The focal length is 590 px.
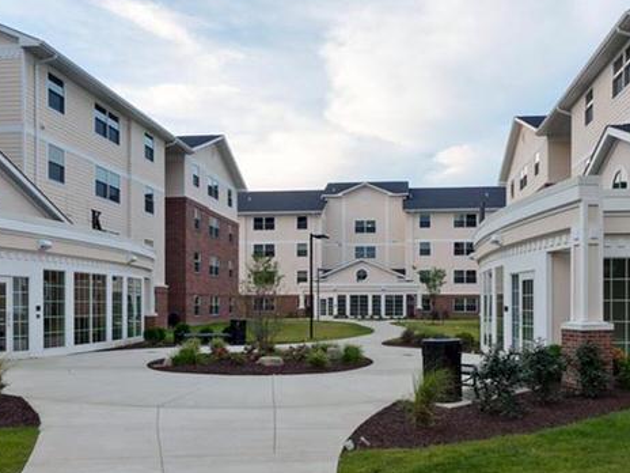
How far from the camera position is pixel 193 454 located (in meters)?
6.79

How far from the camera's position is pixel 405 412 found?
8410mm

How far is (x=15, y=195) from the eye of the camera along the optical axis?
19.7m

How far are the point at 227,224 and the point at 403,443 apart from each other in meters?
37.2

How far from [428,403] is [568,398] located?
3083mm

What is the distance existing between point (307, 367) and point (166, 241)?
75.5 ft

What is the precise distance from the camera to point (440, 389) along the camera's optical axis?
794 centimetres

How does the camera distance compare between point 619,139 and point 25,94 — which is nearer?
point 619,139

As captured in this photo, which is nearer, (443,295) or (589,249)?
(589,249)

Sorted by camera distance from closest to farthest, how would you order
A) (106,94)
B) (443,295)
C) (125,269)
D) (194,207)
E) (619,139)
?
(619,139)
(125,269)
(106,94)
(194,207)
(443,295)

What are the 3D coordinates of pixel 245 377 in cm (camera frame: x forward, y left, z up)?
(1270, 151, -303)

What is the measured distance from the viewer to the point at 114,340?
20839 mm

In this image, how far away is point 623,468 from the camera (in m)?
6.02

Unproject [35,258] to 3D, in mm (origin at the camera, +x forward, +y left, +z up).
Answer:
(16868, 8039, -646)

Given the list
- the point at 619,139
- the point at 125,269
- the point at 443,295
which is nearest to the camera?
the point at 619,139

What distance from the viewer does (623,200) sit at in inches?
446

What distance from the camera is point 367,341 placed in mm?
24126

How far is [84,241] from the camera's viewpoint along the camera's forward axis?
62.0 feet

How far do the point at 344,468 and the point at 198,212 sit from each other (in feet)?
108

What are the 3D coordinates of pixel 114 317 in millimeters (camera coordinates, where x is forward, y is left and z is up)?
(21074, 7202, -2905)

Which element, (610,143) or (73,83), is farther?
(73,83)

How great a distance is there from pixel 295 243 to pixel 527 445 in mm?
51618

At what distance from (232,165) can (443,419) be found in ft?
121
